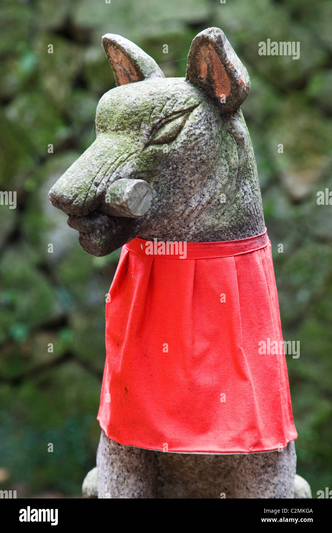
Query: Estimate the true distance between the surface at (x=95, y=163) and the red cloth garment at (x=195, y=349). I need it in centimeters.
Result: approx 24.1 cm
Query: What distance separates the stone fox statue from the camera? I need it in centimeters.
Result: The depth is 97.7 cm.
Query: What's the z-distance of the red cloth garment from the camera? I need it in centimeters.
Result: Maybe 97.4 cm.
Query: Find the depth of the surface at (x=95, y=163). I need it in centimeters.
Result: Close to 91.0 cm.
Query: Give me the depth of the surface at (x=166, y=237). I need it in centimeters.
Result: Around 97.0 cm.
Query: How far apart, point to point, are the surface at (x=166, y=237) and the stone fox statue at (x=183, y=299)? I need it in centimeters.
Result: Just about 7.4 cm.
